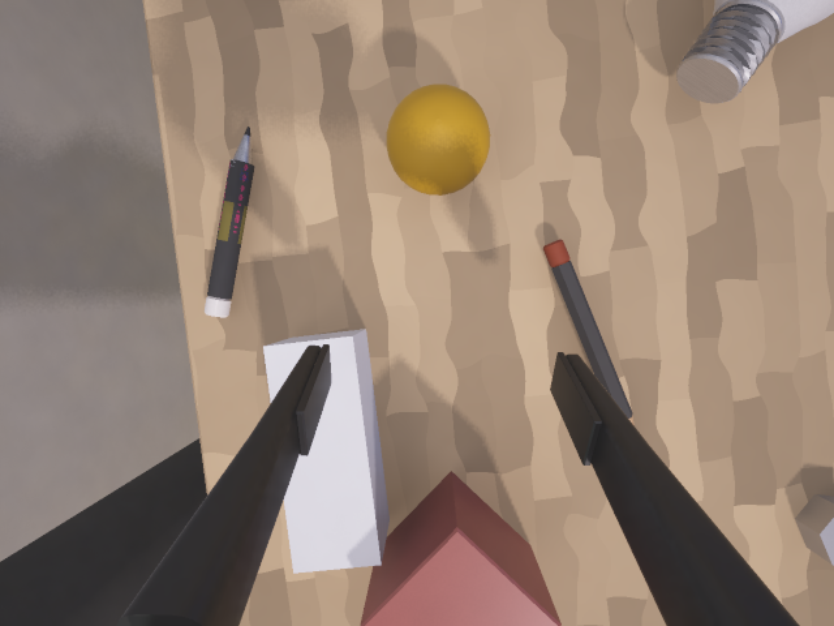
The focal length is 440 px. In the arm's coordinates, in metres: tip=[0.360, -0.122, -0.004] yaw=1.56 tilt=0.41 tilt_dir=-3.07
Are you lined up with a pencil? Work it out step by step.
Pencil: at (585, 322)
Going straight down, the gripper lands at: (439, 349)
Error right in the image: about 0.064 m
Error up in the image: about 0.016 m
Image right, in the arm's axes = (cos(yaw), sin(yaw)) = (cos(1.56), sin(1.56)) = (0.011, 1.000)
Image up, in the arm's axes = (-sin(yaw), cos(yaw)) = (-1.000, 0.011)
Move = error right * image right + error up * image up = 0.064 * (0.011, 1.000) + 0.016 * (-1.000, 0.011) = (-0.015, 0.064) m
Goal = tip + move = (0.360, -0.122) + (-0.015, 0.064) = (0.345, -0.058) m
Distance to move = sqrt((-0.015)^2 + 0.064^2) = 0.066 m
Lined up (within 0.02 m)? 0.066 >= 0.02, so no
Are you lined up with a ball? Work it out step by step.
Ball: at (438, 140)
Going straight down, the gripper lands at: (439, 349)
Error right in the image: about -0.005 m
Error up in the image: about 0.083 m
Image right, in the arm's axes = (cos(yaw), sin(yaw)) = (cos(1.56), sin(1.56)) = (0.011, 1.000)
Image up, in the arm's axes = (-sin(yaw), cos(yaw)) = (-1.000, 0.011)
Move = error right * image right + error up * image up = -0.005 * (0.011, 1.000) + 0.083 * (-1.000, 0.011) = (-0.083, -0.004) m
Goal = tip + move = (0.360, -0.122) + (-0.083, -0.004) = (0.277, -0.126) m
Distance to move = sqrt((-0.083)^2 + (-0.004)^2) = 0.083 m
Lined up (within 0.02 m)? 0.083 >= 0.02, so no
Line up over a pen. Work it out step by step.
Pen: at (231, 230)
Going straight down, the gripper lands at: (439, 349)
Error right in the image: about -0.097 m
Error up in the image: about 0.052 m
Image right, in the arm's axes = (cos(yaw), sin(yaw)) = (cos(1.56), sin(1.56)) = (0.011, 1.000)
Image up, in the arm's axes = (-sin(yaw), cos(yaw)) = (-1.000, 0.011)
Move = error right * image right + error up * image up = -0.097 * (0.011, 1.000) + 0.052 * (-1.000, 0.011) = (-0.053, -0.096) m
Goal = tip + move = (0.360, -0.122) + (-0.053, -0.096) = (0.307, -0.218) m
Distance to move = sqrt((-0.053)^2 + (-0.096)^2) = 0.110 m
Lined up to begin with (within 0.02 m)? 0.110 >= 0.02, so no
